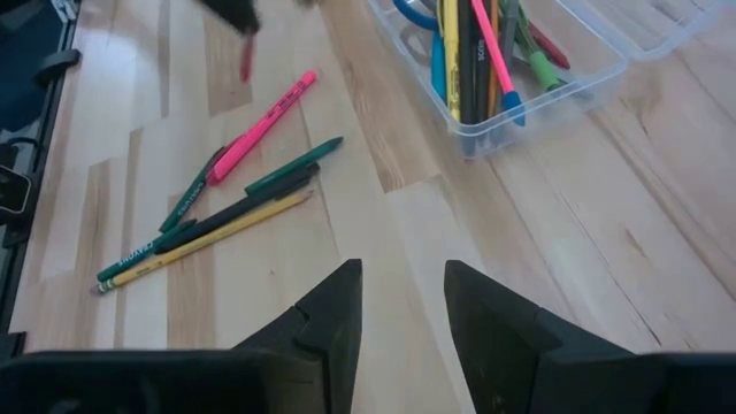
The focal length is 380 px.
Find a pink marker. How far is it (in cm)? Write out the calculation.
Pixel: (242, 145)
Endpoints: (207, 182), (311, 71)
Size in pixels = sqrt((311 - 207)^2 + (182 - 71)^2) = 152 px
True size: about 13.8 cm
Depth = focal length * true size / size in pixels = 380 * 13.8 / 152 = 34.5 cm
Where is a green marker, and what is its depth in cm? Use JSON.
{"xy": [328, 147], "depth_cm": 30.0}
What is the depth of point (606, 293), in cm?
21.3
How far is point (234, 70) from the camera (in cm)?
38.2
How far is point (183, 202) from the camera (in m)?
0.310
